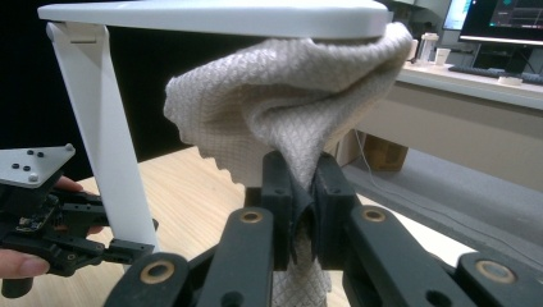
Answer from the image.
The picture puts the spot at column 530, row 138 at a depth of 1.21 metres.
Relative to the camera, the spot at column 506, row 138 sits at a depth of 1.27 metres.
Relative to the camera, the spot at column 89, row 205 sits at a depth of 0.27 metres.
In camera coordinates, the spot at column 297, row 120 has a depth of 0.09 metres.
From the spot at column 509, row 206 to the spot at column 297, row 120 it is 2.21 metres.
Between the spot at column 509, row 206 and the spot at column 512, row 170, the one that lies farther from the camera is the spot at column 509, row 206.
